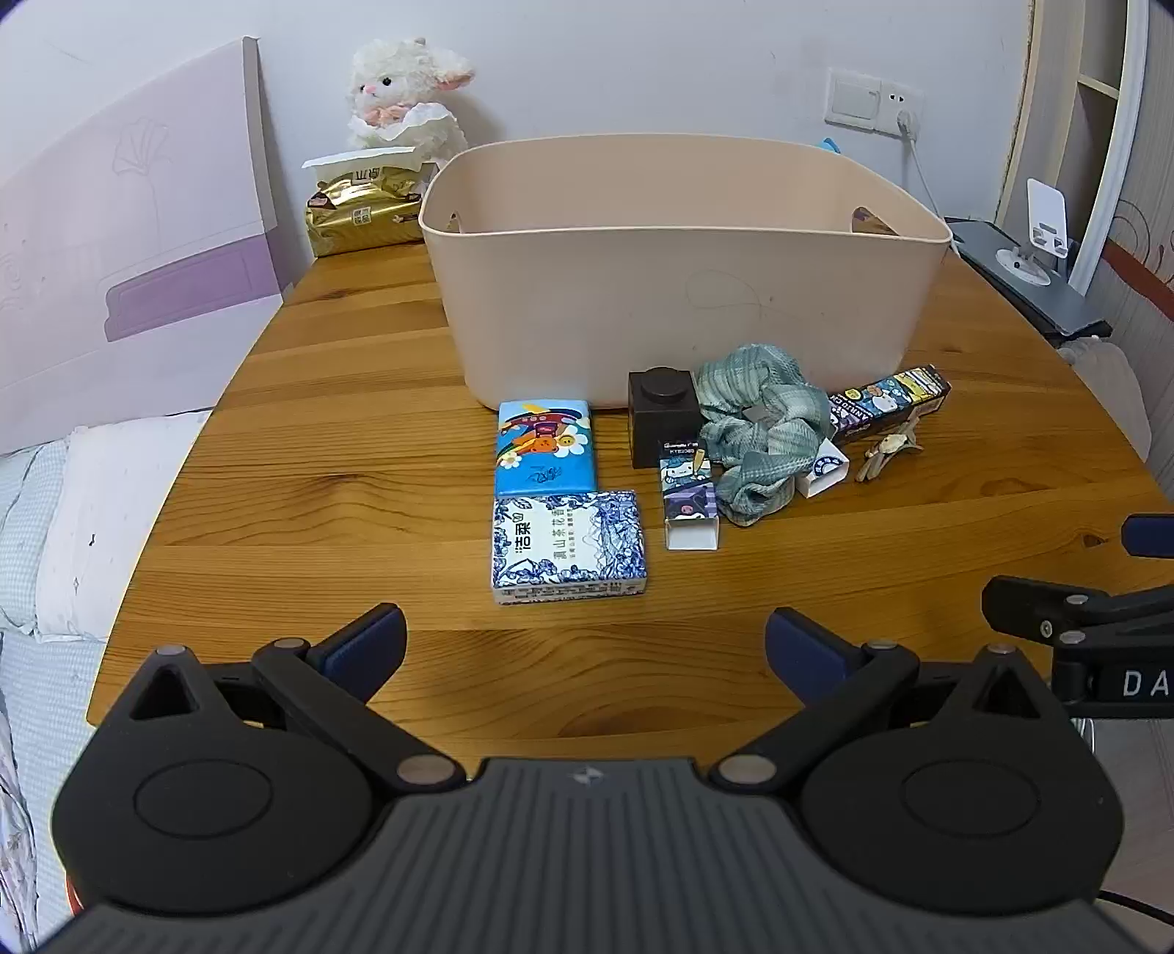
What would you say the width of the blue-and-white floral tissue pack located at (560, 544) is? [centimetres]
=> Roughly 6.2 cm
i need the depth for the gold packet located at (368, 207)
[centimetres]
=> Roughly 47.5 cm
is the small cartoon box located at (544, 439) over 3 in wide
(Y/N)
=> N
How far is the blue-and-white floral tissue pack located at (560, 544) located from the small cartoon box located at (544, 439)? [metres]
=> Roughly 0.064 m
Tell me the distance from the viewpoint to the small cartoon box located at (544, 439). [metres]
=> Roughly 0.267 m
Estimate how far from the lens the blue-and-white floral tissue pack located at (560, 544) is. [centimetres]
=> Roughly 22.4 cm
